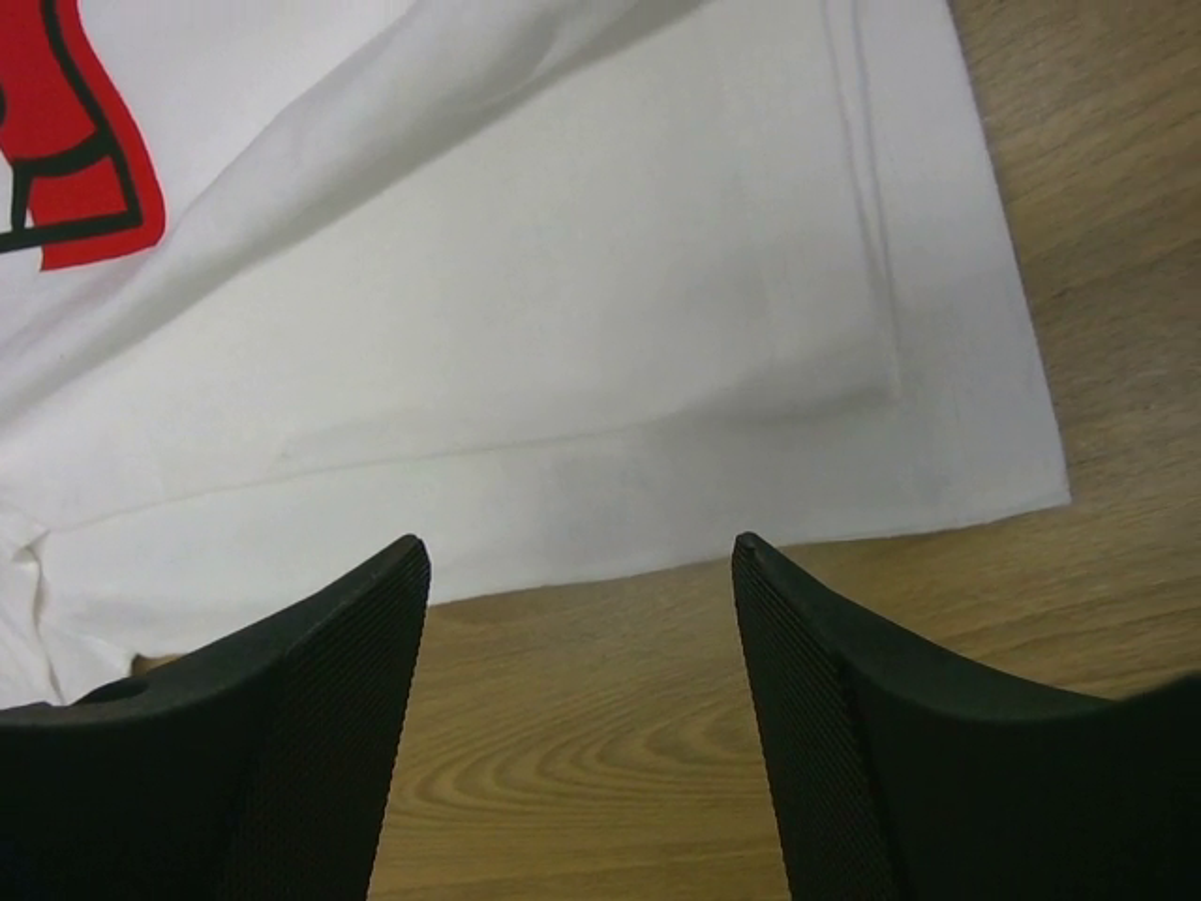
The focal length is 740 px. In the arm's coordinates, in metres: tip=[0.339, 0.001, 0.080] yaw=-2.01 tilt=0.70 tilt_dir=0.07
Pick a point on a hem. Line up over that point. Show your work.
Hem: at (657, 468)
Going straight down, the gripper lands at: (671, 464)
Offset right in the picture ≈ -0.004 m
Offset up in the picture ≈ -0.002 m
Picture right, in the arm's axes = (cos(yaw), sin(yaw)) = (cos(-2.01), sin(-2.01)) = (-0.425, -0.905)
Picture up, in the arm's axes = (-sin(yaw), cos(yaw)) = (0.905, -0.425)
Move = offset right × picture right + offset up × picture up = -0.004 × (-0.425, -0.905) + (-0.002) × (0.905, -0.425) = (0.000, 0.004) m
Target = tip + move = (0.339, 0.001) + (0.000, 0.004) = (0.339, 0.005) m
Distance to move = √(0.000² + 0.004²) = 0.004 m
Already lined up (within 0.02 m)? 0.004 < 0.02, so yes
